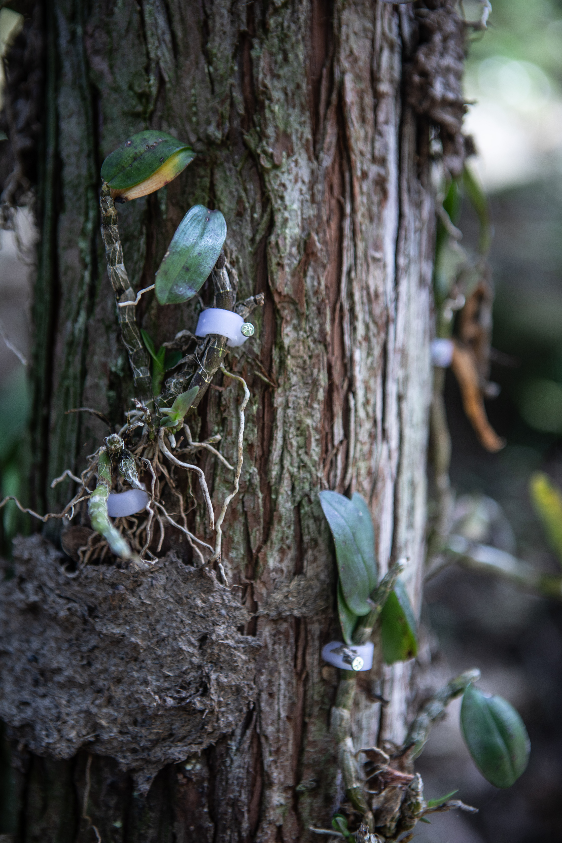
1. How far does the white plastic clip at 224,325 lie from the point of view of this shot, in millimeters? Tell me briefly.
In this image, the depth of the white plastic clip at 224,325 is roughly 238 millimeters.
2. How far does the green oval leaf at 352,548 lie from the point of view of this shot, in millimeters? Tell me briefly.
In this image, the depth of the green oval leaf at 352,548 is roughly 269 millimeters.
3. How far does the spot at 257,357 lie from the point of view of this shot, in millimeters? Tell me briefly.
In this image, the depth of the spot at 257,357 is roughly 265 millimeters.
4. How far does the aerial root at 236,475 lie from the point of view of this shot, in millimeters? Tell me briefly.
In this image, the depth of the aerial root at 236,475 is roughly 261 millimeters.
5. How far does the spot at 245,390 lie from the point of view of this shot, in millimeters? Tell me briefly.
In this image, the depth of the spot at 245,390 is roughly 254 millimeters.
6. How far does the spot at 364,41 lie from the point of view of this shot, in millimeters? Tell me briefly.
In this image, the depth of the spot at 364,41 is roughly 272 millimeters.
